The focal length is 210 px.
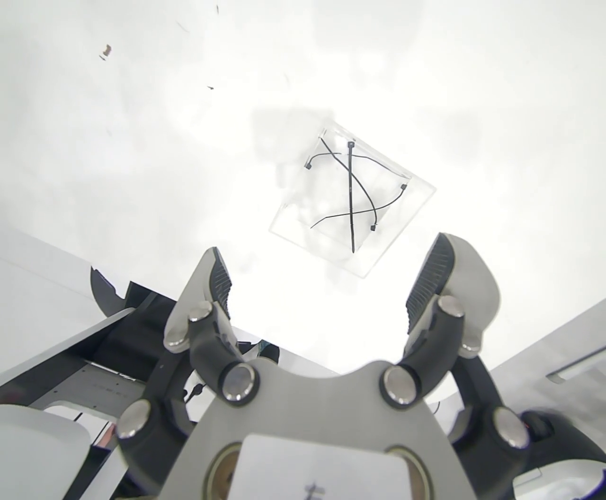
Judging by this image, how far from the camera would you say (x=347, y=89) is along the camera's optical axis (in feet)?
0.53

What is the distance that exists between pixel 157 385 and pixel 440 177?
0.722ft

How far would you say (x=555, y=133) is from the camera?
16.6cm

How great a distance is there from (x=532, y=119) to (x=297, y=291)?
260 mm

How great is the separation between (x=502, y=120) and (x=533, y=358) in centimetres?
166.1

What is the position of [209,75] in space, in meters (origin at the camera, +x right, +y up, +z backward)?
(-0.085, 0.121, -0.161)

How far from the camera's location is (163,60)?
15.8cm

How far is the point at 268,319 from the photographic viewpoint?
266mm

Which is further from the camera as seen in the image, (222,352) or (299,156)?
(299,156)

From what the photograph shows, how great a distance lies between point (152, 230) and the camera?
0.22 metres

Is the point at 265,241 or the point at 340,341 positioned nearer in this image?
the point at 265,241

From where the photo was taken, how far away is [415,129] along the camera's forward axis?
170 millimetres

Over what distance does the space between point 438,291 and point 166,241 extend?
253mm

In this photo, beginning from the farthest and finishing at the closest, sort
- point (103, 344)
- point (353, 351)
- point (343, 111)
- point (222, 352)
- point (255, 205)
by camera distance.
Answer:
point (103, 344) → point (353, 351) → point (255, 205) → point (343, 111) → point (222, 352)

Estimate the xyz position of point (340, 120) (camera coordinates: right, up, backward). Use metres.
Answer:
(0.015, 0.092, -0.170)

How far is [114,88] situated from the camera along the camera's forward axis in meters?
0.17

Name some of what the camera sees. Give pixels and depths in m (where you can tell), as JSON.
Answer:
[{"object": "white table", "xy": [142, 142], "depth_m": 0.183}, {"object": "zip ties", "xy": [354, 198]}, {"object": "clear tray", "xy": [397, 229]}]

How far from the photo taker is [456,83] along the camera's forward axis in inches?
6.15
